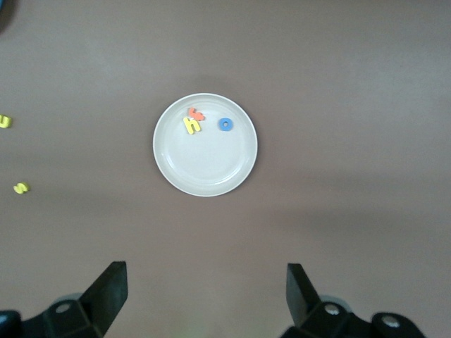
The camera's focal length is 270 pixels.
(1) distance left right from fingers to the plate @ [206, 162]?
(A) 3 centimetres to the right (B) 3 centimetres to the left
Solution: B
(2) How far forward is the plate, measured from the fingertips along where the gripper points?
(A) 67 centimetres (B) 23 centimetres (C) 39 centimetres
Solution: C
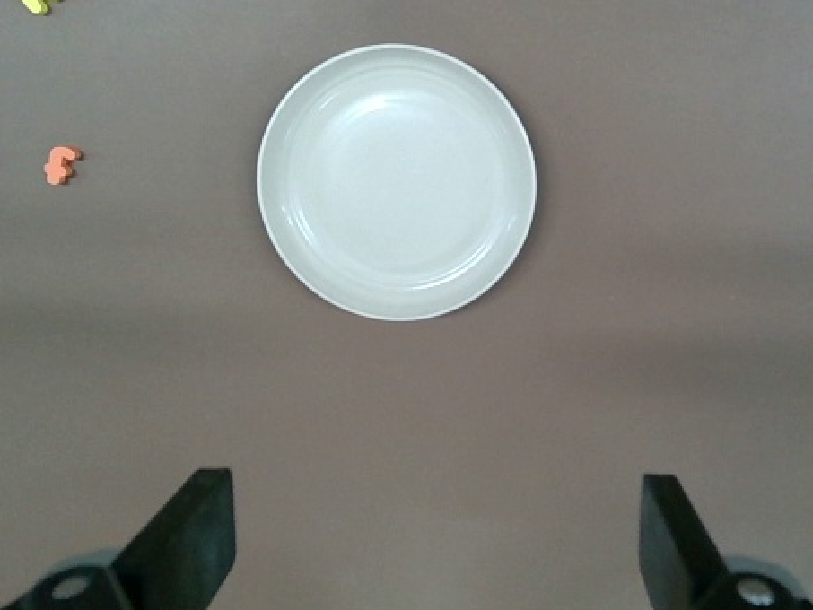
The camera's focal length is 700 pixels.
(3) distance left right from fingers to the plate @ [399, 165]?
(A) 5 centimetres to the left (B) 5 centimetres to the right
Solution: A
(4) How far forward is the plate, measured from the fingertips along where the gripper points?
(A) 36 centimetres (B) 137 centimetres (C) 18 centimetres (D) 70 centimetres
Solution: A
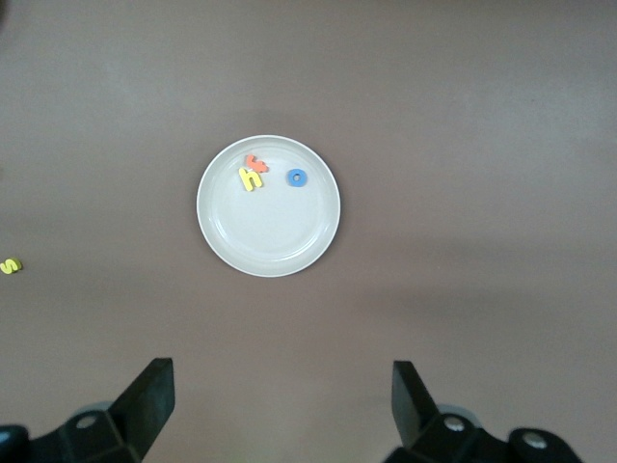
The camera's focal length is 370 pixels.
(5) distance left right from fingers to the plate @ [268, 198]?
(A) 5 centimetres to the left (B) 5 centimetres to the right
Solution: A
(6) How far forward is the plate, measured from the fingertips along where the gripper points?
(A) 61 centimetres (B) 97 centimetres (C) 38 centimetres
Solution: C
